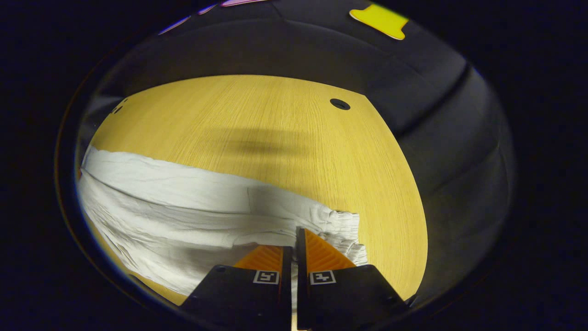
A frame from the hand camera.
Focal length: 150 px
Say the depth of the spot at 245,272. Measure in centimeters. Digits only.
5.9
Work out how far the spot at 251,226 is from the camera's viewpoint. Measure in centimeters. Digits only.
12.6
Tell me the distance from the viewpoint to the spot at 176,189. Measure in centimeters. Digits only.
12.5
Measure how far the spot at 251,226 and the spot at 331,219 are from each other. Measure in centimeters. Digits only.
8.4
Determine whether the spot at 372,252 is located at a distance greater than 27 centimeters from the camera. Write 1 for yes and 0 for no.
0
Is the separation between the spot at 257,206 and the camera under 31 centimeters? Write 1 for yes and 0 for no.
1
